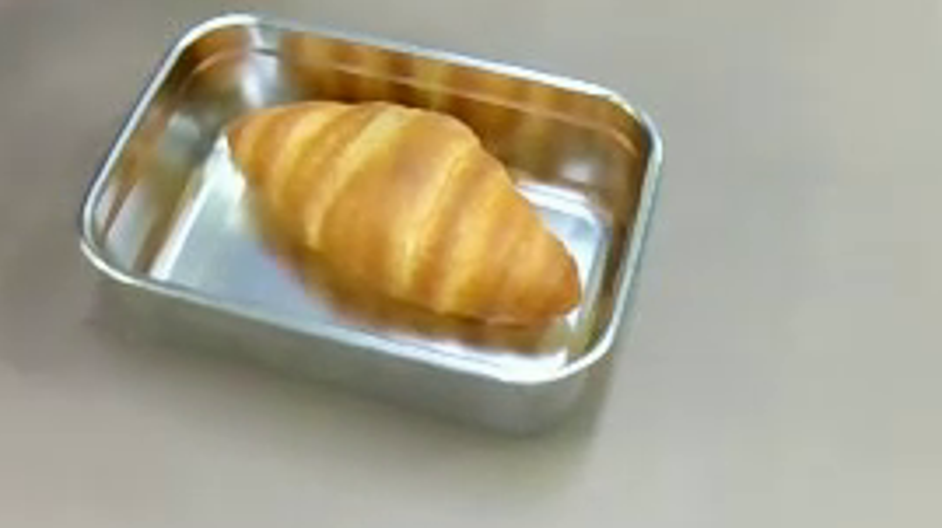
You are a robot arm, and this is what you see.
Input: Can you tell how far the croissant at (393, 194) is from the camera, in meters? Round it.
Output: 0.44m
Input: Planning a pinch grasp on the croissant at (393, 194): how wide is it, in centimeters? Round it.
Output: 7cm
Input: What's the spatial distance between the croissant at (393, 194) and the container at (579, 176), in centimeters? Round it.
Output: 8cm
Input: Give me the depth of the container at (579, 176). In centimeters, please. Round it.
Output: 48cm
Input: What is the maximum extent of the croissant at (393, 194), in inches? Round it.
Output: 5in
